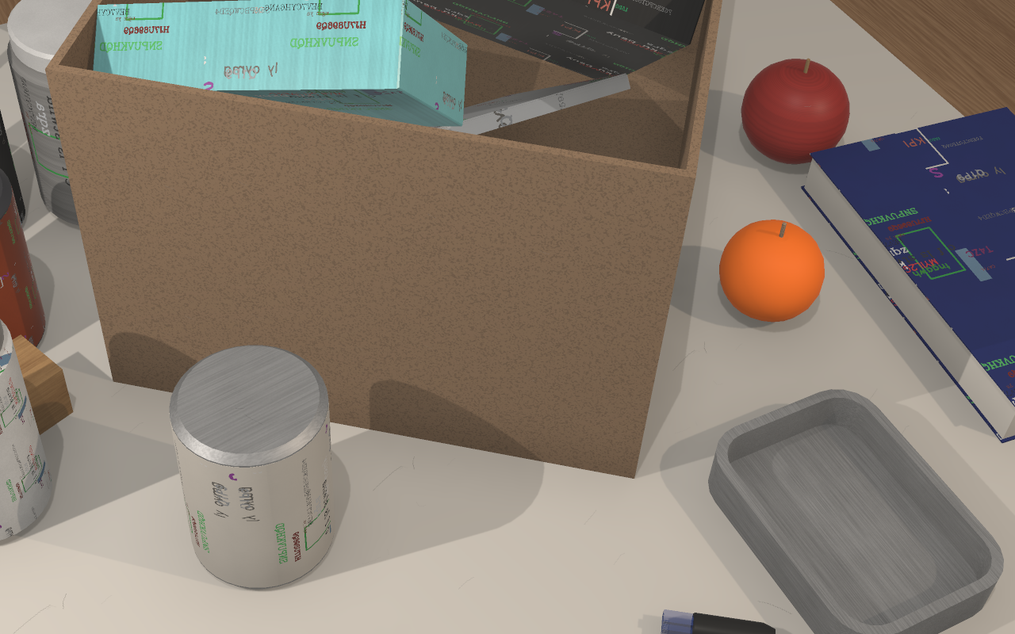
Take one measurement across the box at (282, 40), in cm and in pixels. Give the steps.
True size ≈ 17.9 cm
Opposite edges: (98, 10), (464, 71)
Apparent size = √((464 - 98)² + (71 - 10)²) = 371 px
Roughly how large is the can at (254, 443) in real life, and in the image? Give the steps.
True size ≈ 12.6 cm
Opposite edges: (238, 347), (278, 586)
Apparent size = √((278 - 238)² + (586 - 347)²) = 242 px
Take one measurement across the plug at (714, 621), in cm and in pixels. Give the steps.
True size ≈ 4.8 cm
Opposite edges: (662, 621), (756, 621)
Apparent size = 756 - 662 = 94 px
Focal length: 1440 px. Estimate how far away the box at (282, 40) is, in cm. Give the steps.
Distance = focal length × true size / apparent size = 1440 × 17.9 / 371 = 69.5 cm
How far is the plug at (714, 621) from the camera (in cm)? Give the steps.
Distance = focal length × true size / apparent size = 1440 × 4.8 / 94 = 73.5 cm
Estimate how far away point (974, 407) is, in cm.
84.2
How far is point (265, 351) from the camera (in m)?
0.69
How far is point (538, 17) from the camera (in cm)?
80.6
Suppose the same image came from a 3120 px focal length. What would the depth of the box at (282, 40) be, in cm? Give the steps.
Distance = focal length × true size / apparent size = 3120 × 17.9 / 371 = 150.5 cm
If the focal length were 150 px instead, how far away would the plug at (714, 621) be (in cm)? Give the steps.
Distance = focal length × true size / apparent size = 150 × 4.8 / 94 = 7.7 cm
